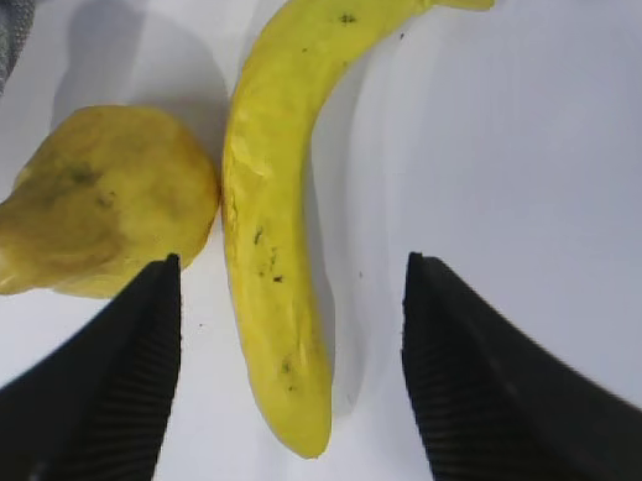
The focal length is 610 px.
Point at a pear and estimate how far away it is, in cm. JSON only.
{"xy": [100, 202], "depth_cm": 19.8}
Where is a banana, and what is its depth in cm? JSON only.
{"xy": [281, 183], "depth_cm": 22.3}
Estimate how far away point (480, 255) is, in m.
0.26
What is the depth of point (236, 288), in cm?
22.5
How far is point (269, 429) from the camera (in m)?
0.28
